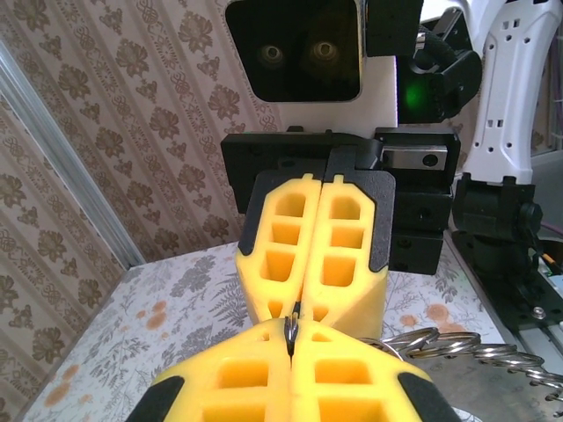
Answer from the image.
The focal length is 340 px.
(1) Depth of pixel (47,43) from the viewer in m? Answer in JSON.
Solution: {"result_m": 0.66}
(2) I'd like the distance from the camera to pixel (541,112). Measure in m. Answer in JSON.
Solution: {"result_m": 0.66}
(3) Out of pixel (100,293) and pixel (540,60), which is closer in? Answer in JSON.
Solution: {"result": "pixel (540,60)"}
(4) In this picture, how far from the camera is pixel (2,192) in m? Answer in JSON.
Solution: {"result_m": 0.64}
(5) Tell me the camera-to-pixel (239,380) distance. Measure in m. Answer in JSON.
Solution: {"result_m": 0.07}
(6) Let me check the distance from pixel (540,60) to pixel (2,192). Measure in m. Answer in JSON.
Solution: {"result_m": 0.86}
